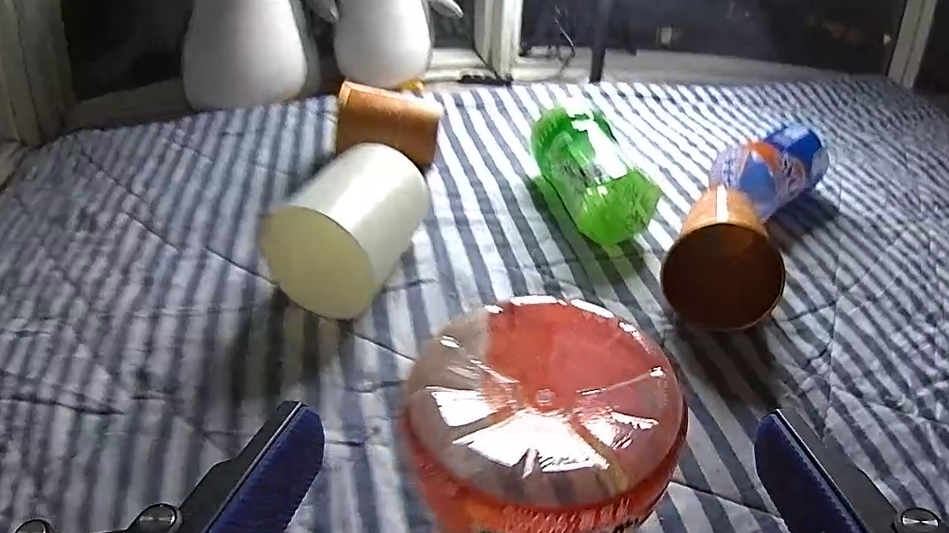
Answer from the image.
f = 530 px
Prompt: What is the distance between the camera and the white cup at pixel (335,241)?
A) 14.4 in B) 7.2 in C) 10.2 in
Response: C

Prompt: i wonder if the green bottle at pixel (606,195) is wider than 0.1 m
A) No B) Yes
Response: A

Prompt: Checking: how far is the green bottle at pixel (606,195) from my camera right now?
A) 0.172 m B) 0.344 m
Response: B

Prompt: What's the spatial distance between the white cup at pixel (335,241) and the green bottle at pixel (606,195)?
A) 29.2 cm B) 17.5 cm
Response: B

